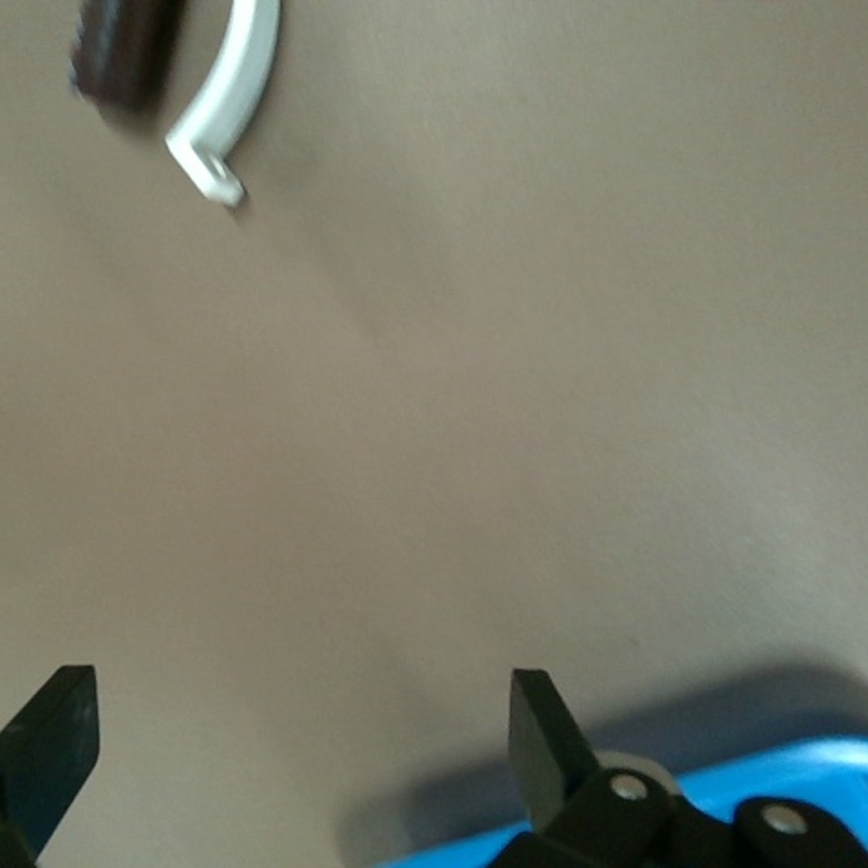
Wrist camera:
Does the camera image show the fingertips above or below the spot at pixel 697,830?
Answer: above
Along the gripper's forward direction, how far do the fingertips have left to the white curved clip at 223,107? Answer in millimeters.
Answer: 115 mm
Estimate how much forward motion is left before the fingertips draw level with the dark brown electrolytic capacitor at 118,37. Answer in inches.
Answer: 4.5 in
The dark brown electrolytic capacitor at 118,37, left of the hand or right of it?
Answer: left
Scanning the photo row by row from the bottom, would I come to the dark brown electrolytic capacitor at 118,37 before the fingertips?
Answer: no
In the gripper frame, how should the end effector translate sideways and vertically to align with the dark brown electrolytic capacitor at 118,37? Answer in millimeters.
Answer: left: 76 mm, up: 205 mm
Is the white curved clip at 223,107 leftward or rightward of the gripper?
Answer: left
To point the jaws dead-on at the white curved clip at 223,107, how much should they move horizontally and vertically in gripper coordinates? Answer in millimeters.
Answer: left: 37 mm, up: 179 mm
